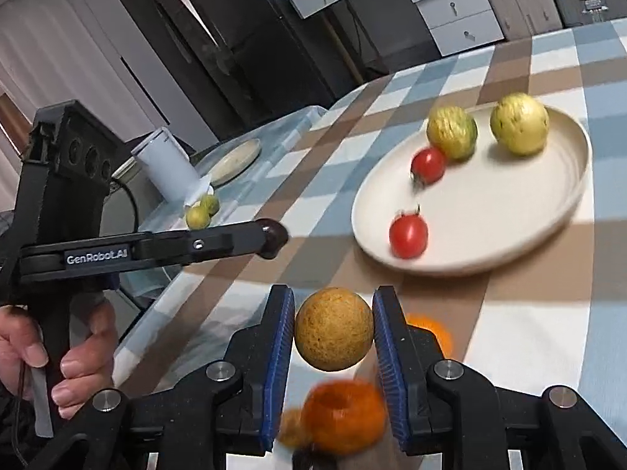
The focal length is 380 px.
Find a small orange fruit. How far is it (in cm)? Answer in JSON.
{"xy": [342, 411], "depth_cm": 16.2}
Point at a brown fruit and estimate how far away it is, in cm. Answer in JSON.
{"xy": [332, 329], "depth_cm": 11.4}
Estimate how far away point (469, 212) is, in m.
0.276
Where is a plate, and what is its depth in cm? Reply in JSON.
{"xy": [243, 156], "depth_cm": 106.6}
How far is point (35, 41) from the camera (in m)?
2.478
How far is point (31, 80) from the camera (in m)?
2.512
